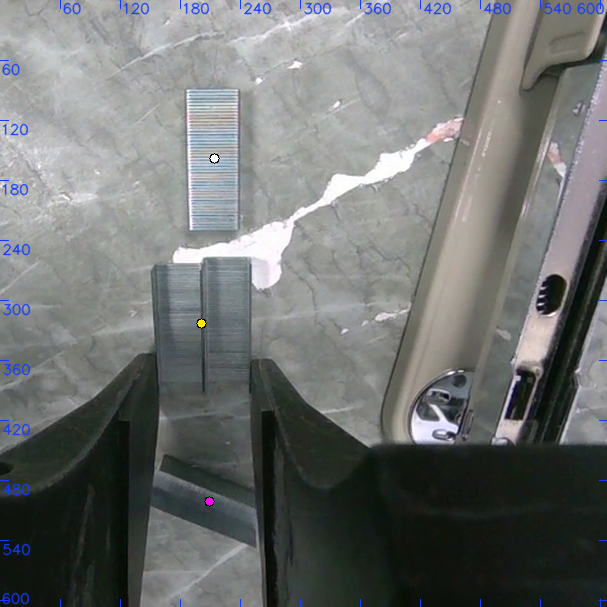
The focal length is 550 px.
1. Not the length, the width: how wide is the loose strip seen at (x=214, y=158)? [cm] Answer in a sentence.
The physical width of the loose strip seen at (x=214, y=158) comes out to 1.2 centimeters.
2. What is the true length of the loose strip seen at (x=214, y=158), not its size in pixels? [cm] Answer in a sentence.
Tip to tip, the loose strip seen at (x=214, y=158) measures about 3.2 centimeters.
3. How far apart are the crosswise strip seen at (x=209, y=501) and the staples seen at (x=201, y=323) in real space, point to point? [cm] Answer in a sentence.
From the crosswise strip seen at (x=209, y=501) to the staples seen at (x=201, y=323) it is 5.3 centimeters.
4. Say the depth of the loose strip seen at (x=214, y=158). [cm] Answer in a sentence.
The loose strip seen at (x=214, y=158) appears at a camera distance of 13.0 centimeters.
